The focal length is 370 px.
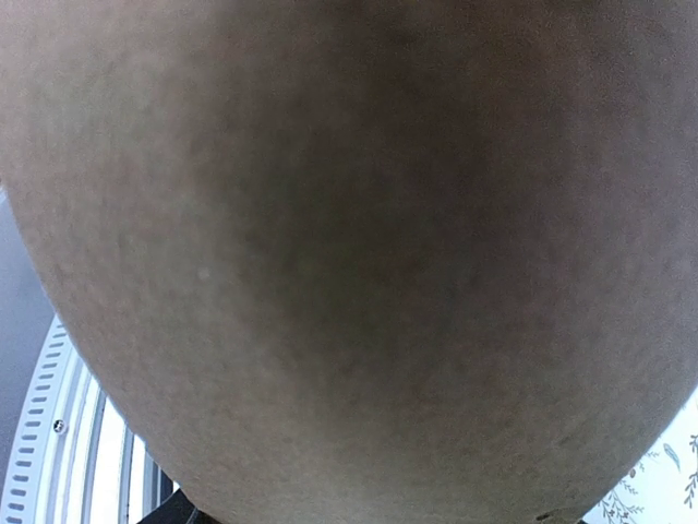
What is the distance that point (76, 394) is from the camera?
0.700 feet

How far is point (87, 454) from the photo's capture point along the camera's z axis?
180mm

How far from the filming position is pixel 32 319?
0.269m

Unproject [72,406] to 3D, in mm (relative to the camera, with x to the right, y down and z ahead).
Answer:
(-204, 108, 205)

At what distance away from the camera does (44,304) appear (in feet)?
0.932

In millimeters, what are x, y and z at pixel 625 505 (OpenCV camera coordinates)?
(156, 139, 138)

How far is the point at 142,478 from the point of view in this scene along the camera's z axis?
0.173 metres

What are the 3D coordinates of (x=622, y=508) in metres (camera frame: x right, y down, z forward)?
(0.154, 0.140, 0.138)

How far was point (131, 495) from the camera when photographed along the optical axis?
0.537 ft

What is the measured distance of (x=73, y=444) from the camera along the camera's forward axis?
183mm

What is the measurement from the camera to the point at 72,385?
219 millimetres

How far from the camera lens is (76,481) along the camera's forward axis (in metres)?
0.164
